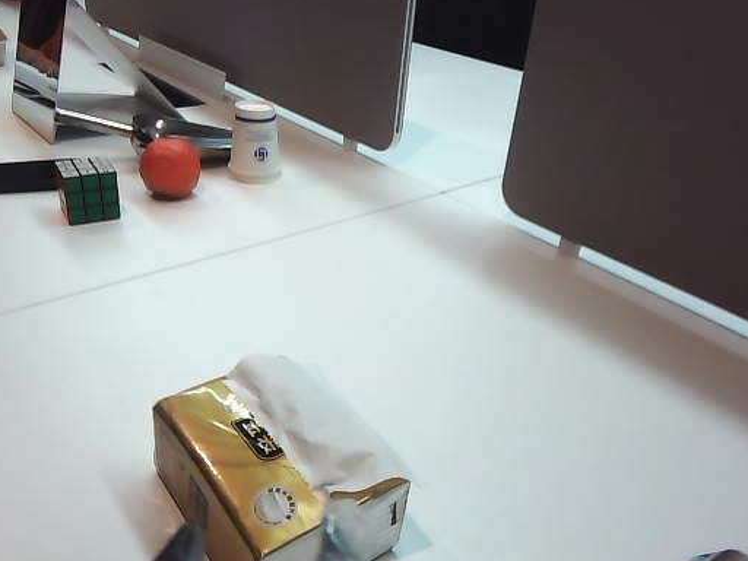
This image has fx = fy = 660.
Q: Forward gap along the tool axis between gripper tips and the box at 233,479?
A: 7.2 in.
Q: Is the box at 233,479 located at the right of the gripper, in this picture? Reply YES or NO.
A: NO.
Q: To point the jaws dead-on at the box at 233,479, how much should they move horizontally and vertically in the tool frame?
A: 1.8 in to the left / 8.0 in down.
